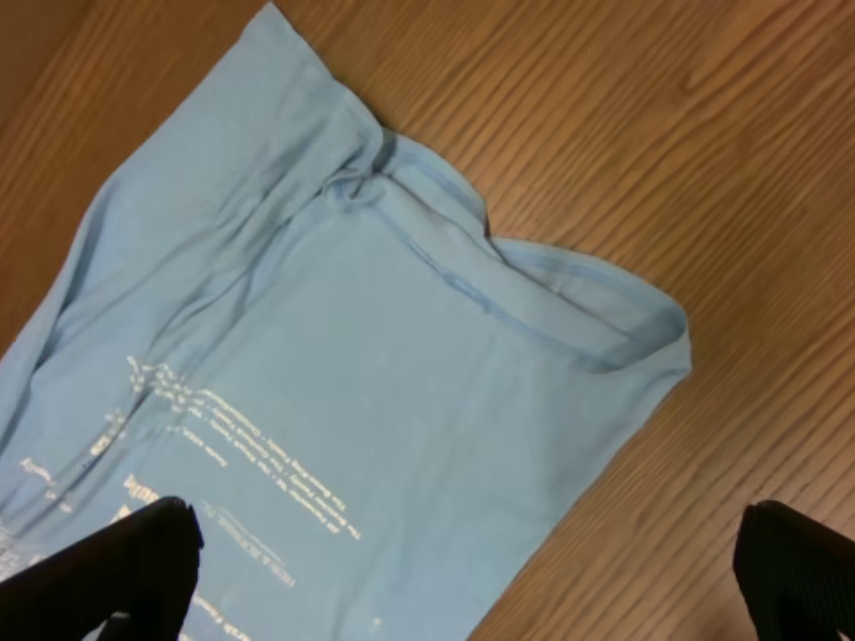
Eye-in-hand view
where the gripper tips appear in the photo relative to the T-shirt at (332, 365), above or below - Below.
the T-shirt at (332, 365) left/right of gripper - Left.
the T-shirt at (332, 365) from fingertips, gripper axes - 0.096 m left, 0.127 m down, 0.282 m forward.
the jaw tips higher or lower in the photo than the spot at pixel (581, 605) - Higher.
